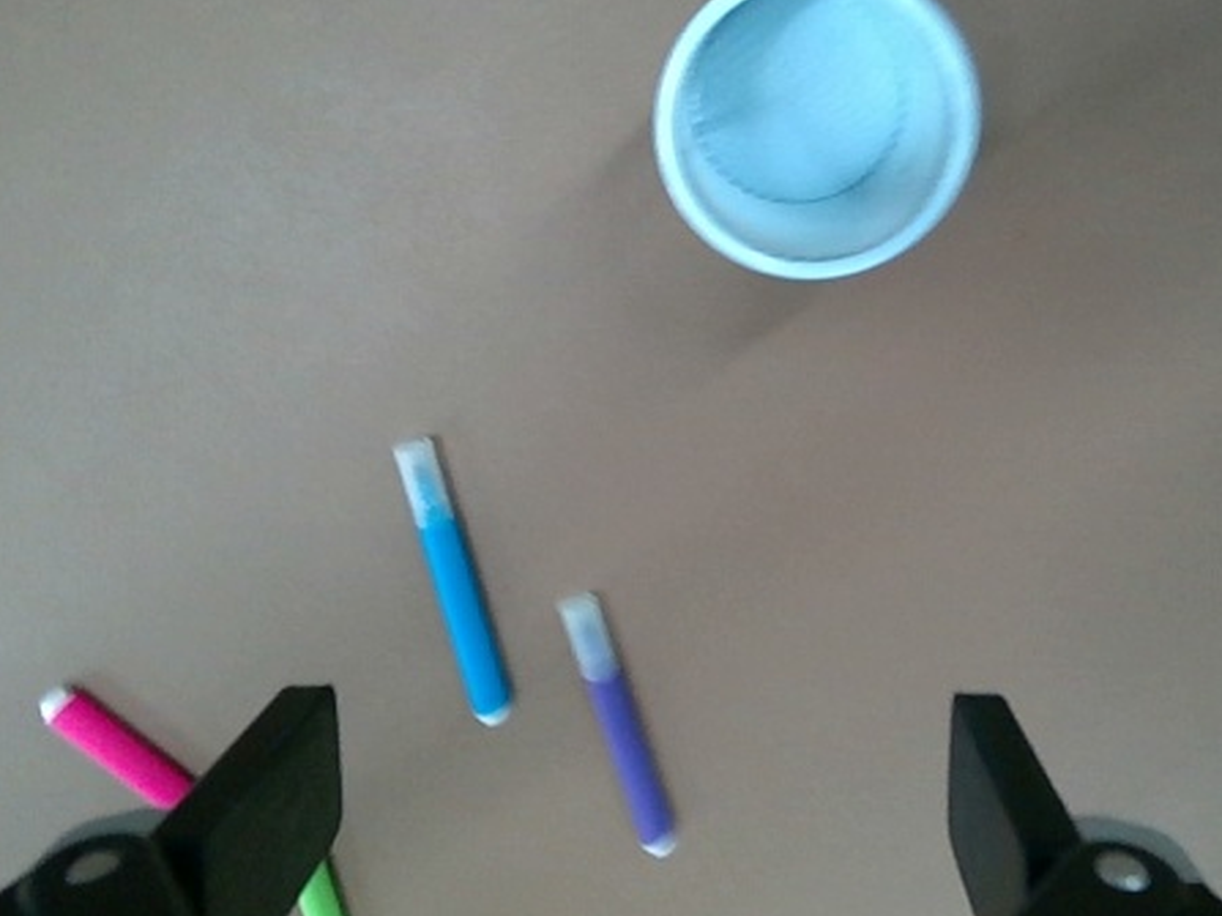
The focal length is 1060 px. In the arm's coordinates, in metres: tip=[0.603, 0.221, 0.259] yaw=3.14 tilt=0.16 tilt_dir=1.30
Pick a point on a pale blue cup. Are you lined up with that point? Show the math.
Pale blue cup: pixel (818, 94)
Going straight down, the gripper lands at: (719, 308)
Gap right in the image: about 0.038 m
Gap up in the image: about 0.082 m
Image right, in the arm's axes = (cos(yaw), sin(yaw)) = (cos(3.14), sin(3.14)) = (-1.000, 0.002)
Image up, in the arm's axes = (-sin(yaw), cos(yaw)) = (-0.002, -1.000)
Move = gap right * image right + gap up * image up = 0.038 * (-1.000, 0.002) + 0.082 * (-0.002, -1.000) = (-0.038, -0.082) m
Target = tip + move = (0.603, 0.221) + (-0.038, -0.082) = (0.565, 0.139) m
Length of the move = sqrt((-0.038)^2 + (-0.082)^2) = 0.090 m
Lined up (within 0.02 m)? 0.090 >= 0.02, so no
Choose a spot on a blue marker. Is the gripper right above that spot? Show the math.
Blue marker: pixel (419, 463)
Going straight down, the gripper lands at: (719, 308)
Gap right in the image: about -0.124 m
Gap up in the image: about -0.065 m
Image right, in the arm's axes = (cos(yaw), sin(yaw)) = (cos(3.14), sin(3.14)) = (-1.000, 0.002)
Image up, in the arm's axes = (-sin(yaw), cos(yaw)) = (-0.002, -1.000)
Move = gap right * image right + gap up * image up = -0.124 * (-1.000, 0.002) + (-0.065) * (-0.002, -1.000) = (0.124, 0.065) m
Target = tip + move = (0.603, 0.221) + (0.124, 0.065) = (0.727, 0.286) m
Length of the move = sqrt(0.124^2 + 0.065^2) = 0.140 m
Lined up (within 0.02 m)? 0.140 >= 0.02, so no
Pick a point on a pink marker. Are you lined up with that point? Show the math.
Pink marker: pixel (77, 717)
Going straight down, the gripper lands at: (719, 308)
Gap right in the image: about -0.290 m
Gap up in the image: about -0.187 m
Image right, in the arm's axes = (cos(yaw), sin(yaw)) = (cos(3.14), sin(3.14)) = (-1.000, 0.002)
Image up, in the arm's axes = (-sin(yaw), cos(yaw)) = (-0.002, -1.000)
Move = gap right * image right + gap up * image up = -0.290 * (-1.000, 0.002) + (-0.187) * (-0.002, -1.000) = (0.290, 0.186) m
Target = tip + move = (0.603, 0.221) + (0.290, 0.186) = (0.893, 0.407) m
Length of the move = sqrt(0.290^2 + 0.186^2) = 0.345 m
Lined up (within 0.02 m)? 0.345 >= 0.02, so no
